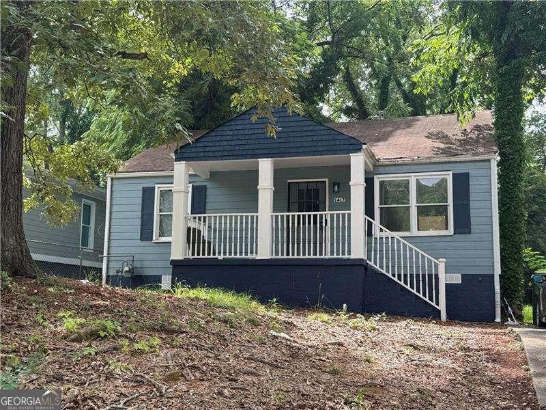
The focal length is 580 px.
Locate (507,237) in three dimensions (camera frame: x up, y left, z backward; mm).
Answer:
(-747, -5402, -13281)

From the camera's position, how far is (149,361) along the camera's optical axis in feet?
15.5

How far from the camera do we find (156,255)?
1424cm

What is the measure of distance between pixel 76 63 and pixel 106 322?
9.79 ft

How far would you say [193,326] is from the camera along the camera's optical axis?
628cm

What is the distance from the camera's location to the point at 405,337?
812 cm

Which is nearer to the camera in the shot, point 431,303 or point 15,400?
point 15,400

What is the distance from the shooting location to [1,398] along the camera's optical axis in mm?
3598

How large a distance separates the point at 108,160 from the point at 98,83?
4.39 metres

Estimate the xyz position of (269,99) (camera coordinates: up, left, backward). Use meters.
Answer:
(1.49, 0.05, -8.14)

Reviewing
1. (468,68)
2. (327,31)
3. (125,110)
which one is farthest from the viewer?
(327,31)

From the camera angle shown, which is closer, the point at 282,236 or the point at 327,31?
the point at 282,236

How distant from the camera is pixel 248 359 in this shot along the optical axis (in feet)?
17.7

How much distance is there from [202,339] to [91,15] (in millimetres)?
5192

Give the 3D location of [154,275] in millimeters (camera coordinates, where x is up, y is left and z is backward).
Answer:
(-1741, 2918, -14203)

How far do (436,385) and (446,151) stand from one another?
790 centimetres

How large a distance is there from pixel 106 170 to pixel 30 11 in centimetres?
453

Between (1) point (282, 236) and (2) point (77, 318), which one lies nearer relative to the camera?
(2) point (77, 318)

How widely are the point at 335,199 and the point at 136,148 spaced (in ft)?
29.0

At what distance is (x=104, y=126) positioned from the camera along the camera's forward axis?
69.7 feet

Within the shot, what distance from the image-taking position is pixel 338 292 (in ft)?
36.0

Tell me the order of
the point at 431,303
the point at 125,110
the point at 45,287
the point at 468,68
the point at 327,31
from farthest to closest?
the point at 327,31
the point at 468,68
the point at 431,303
the point at 125,110
the point at 45,287

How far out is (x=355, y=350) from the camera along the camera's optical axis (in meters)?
6.73
